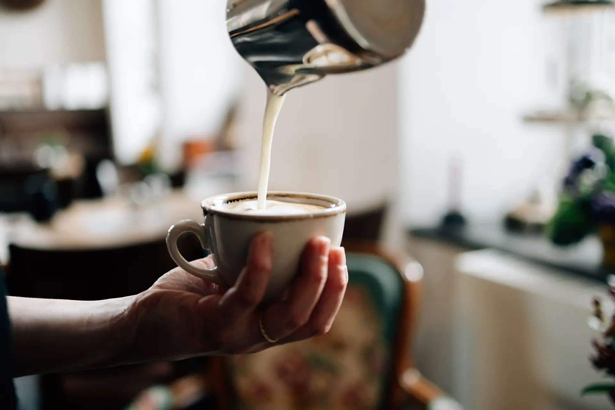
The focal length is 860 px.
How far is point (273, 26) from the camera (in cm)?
49.0
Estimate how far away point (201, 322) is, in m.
0.563
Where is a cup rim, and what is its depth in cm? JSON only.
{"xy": [278, 194], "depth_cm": 59.7}
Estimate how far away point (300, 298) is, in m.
0.535
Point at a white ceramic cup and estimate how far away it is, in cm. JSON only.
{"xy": [244, 229], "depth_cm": 52.7}
